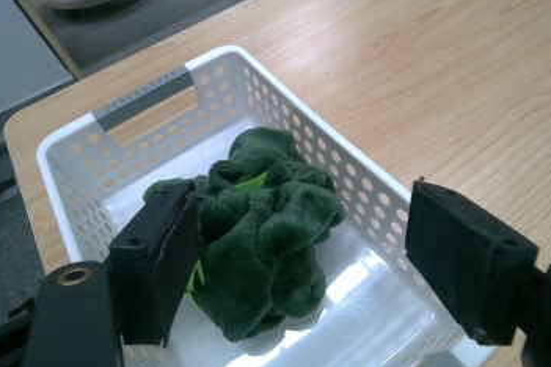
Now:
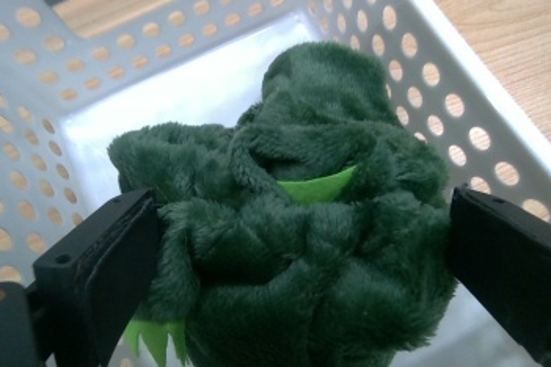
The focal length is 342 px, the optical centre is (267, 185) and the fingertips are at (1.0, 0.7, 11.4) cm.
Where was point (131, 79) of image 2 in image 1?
[146, 169]
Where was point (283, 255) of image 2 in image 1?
[239, 210]
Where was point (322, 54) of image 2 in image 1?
[256, 133]
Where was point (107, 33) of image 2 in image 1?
[134, 143]
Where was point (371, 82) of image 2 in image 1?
[285, 143]
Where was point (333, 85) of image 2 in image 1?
[264, 147]
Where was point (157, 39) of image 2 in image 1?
[163, 143]
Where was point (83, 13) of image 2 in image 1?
[122, 133]
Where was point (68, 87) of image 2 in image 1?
[109, 178]
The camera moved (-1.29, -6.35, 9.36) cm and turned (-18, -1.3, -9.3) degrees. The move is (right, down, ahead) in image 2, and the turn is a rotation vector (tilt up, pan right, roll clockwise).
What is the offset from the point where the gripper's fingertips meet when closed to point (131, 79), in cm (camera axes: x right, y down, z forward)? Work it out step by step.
Same point in image 1: (146, 169)
Lens distortion: small
With the camera's turn undone = (146, 169) rotated by (18, 1.3, 9.3) degrees = (159, 36)
Disparity in y = 36 − 79 = -43 px
Pixels from centre = 36 − 185 = -149 px
Depth = (focal length × move down − pixels from centre × move ahead) / disparity = (342 × (-6.35) − (-149) × 9.36) / (-43) = (-2171.7 − (-1394.64)) / (-43) = -777.06 / (-43) = 18.1 cm
Right of the camera = (x − centre x) × depth / focal length = (131 − 267) × 18.1 / 342 = -7.2 cm
Down from the camera = (y − centre y) × depth / focal length = (79 − 185) × 18.1 / 342 = -5.6 cm
Offset = (right, down, depth) − fingertips = (-7.2, -5.6, 18.1) − (1.0, 0.7, 11.4) = (-8.2, -6.3, 6.7) cm
Between the fingers? no
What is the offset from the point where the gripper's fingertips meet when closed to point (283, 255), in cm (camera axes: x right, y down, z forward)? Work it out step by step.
Same point in image 1: (239, 210)
Lens distortion: small
With the camera's turn undone = (239, 210) rotated by (18, 1.3, 9.3) degrees = (251, 97)
Disparity in y = 97 − 255 = -158 px
Pixels from centre = 97 − 185 = -88 px
Depth = (focal length × move down − pixels from centre × move ahead) / disparity = (342 × (-6.35) − (-88) × 9.36) / (-158) = (-2171.7 − (-823.68)) / (-158) = -1348.02 / (-158) = 8.5 cm
Right of the camera = (x − centre x) × depth / focal length = (283 − 267) × 8.5 / 342 = 0.4 cm
Down from the camera = (y − centre y) × depth / focal length = (255 − 185) × 8.5 / 342 = 1.7 cm
Offset = (right, down, depth) − fingertips = (0.4, 1.7, 8.5) − (1.0, 0.7, 11.4) = (-0.6, 1.0, -2.9) cm
Between the fingers? maybe
